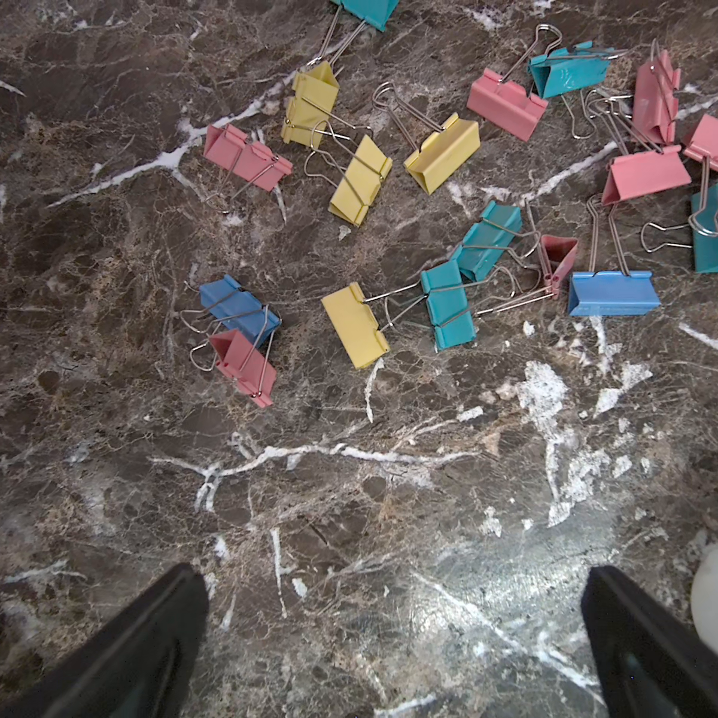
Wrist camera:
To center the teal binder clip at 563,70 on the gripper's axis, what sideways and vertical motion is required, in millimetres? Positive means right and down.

115, -127

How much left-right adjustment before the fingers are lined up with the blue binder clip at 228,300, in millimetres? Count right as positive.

-112

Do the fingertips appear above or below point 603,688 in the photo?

above

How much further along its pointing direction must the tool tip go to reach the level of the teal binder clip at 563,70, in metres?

0.261

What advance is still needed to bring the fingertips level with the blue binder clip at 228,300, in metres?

0.201

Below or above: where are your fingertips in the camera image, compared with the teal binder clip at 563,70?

below

